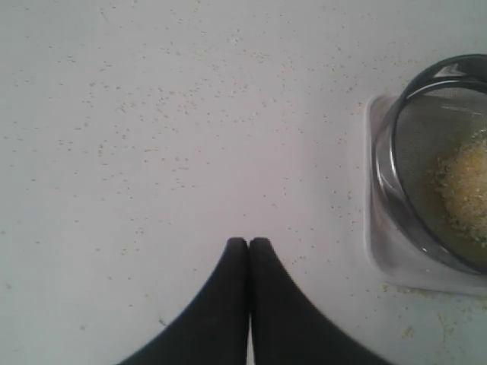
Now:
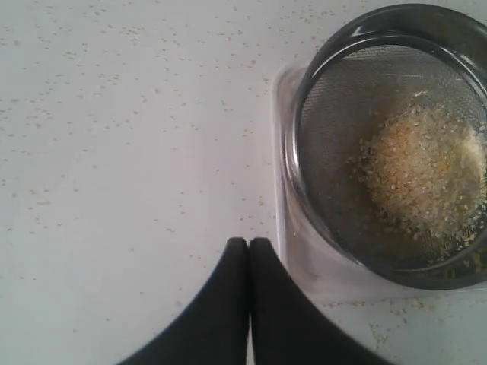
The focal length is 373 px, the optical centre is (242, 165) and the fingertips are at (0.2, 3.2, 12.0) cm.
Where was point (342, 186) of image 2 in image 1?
[421, 193]
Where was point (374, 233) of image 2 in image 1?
[447, 236]
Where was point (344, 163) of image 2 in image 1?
[422, 176]
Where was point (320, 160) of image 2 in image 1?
[402, 171]
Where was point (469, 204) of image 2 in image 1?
out of view
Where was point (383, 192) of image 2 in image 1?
[456, 202]
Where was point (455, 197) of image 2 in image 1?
out of view
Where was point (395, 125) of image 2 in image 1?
[468, 150]
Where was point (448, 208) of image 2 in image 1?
out of view
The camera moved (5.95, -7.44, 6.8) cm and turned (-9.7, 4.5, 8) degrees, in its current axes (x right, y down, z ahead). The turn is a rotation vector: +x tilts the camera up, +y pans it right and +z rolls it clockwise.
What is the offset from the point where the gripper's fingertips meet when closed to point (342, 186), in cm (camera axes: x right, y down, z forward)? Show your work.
In image 1: (421, 193)
Lens distortion: small
Without the rotation = (421, 193) rotated by (9.7, -4.5, -8) degrees = (385, 107)
Shift in y = 107 - 186 = -79 px
Pixels from centre = 107 - 165 = -58 px
Depth = (focal length × move down - pixels from centre × move ahead) / shift = (373 × (-7.44) - (-58) × 6.8) / (-79) = (-2775.12 - (-394.4)) / (-79) = -2380.72 / (-79) = 30.1 cm
Right of the camera = (x - centre x) × depth / focal length = (342 - 242) × 30.1 / 373 = 8.1 cm
Down from the camera = (y - centre y) × depth / focal length = (186 - 165) × 30.1 / 373 = 1.7 cm
From the fingertips = (right, down, depth) - fingertips = (8.1, 1.7, 30.1) - (0.2, 3.2, 12.0) = (7.9, -1.5, 18.1) cm
Would the fingertips close on that exact spot? no
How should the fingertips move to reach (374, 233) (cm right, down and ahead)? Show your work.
In image 1: (447, 236)
Lens distortion: small
Without the rotation = (447, 236) rotated by (9.7, -4.5, -8) degrees = (412, 145)
Shift in y = 145 - 233 = -88 px
Pixels from centre = 145 - 165 = -20 px
Depth = (focal length × move down - pixels from centre × move ahead) / shift = (373 × (-7.44) - (-20) × 6.8) / (-88) = (-2775.12 - (-136)) / (-88) = -2639.12 / (-88) = 30.0 cm
Right of the camera = (x - centre x) × depth / focal length = (374 - 242) × 30.0 / 373 = 10.6 cm
Down from the camera = (y - centre y) × depth / focal length = (233 - 165) × 30.0 / 373 = 5.5 cm
From the fingertips = (right, down, depth) - fingertips = (10.6, 5.5, 30.0) - (0.2, 3.2, 12.0) = (10.4, 2.3, 18.0) cm
Would the fingertips close on that exact spot? no
